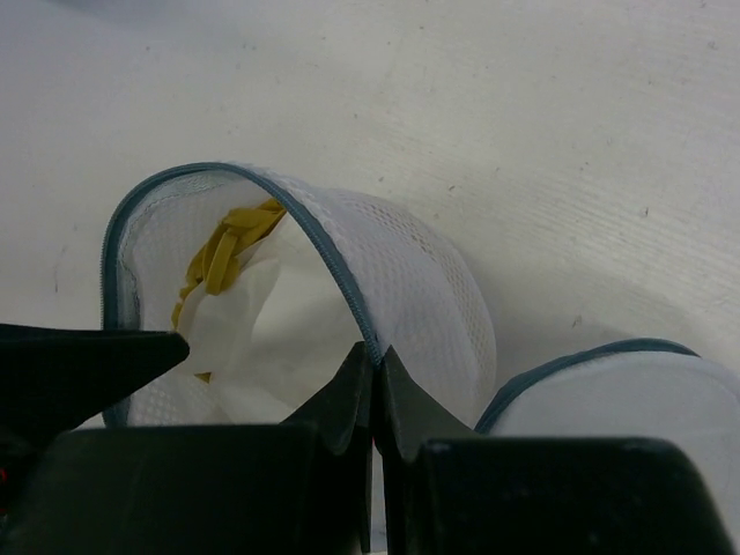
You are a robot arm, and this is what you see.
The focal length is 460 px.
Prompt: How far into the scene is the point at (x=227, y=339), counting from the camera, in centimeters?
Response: The depth is 20.3 cm.

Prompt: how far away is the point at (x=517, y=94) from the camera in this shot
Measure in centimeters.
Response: Depth: 25.0 cm.

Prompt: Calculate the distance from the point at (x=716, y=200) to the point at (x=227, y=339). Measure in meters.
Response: They're about 0.242 m apart.

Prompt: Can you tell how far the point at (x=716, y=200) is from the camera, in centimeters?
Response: About 22.0 cm.

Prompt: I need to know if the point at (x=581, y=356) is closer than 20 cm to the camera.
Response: No

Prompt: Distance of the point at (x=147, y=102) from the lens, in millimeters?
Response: Roughly 340 mm.

